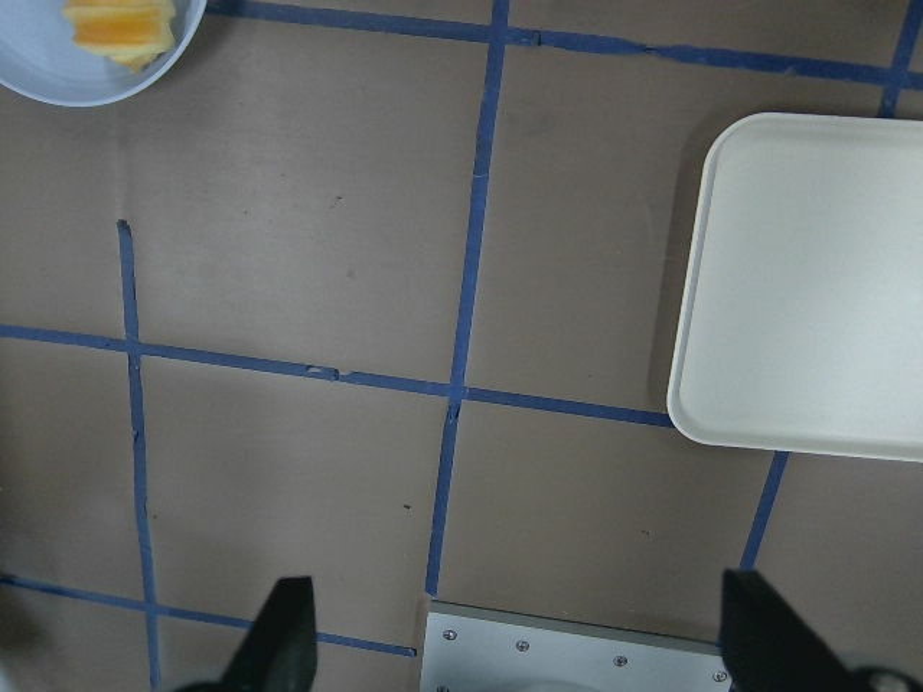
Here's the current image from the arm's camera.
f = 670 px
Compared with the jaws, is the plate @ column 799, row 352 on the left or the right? right
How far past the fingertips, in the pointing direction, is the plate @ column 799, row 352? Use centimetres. 29.4
